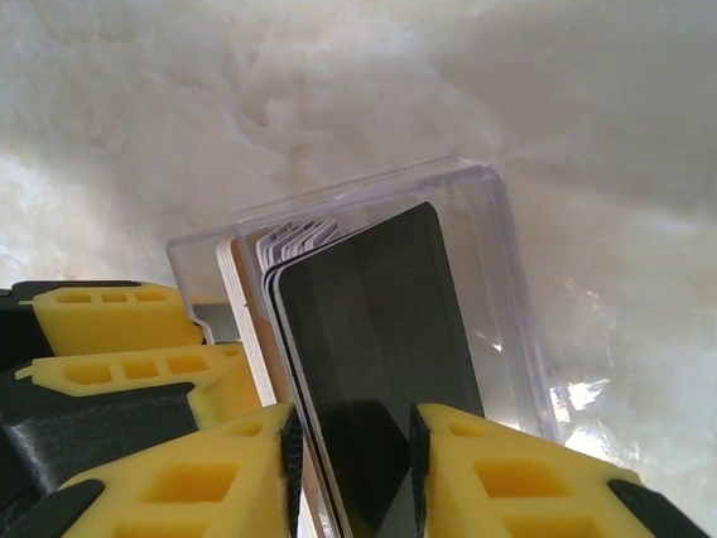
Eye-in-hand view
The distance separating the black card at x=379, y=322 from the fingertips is 2 cm.
